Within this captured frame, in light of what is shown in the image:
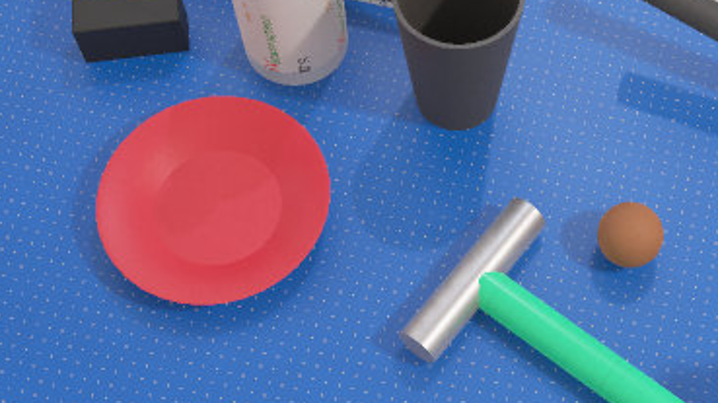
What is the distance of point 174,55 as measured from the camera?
0.811 metres

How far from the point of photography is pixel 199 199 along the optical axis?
2.485 feet

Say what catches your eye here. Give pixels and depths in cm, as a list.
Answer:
- plate [213, 199]: 75.7 cm
- cup [458, 12]: 75.0 cm

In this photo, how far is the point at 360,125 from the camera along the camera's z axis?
778 millimetres

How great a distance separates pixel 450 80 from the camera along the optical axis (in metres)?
0.704

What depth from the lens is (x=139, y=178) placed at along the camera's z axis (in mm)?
759

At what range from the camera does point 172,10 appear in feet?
2.564

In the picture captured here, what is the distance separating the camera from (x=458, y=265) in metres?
0.708

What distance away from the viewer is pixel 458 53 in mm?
670
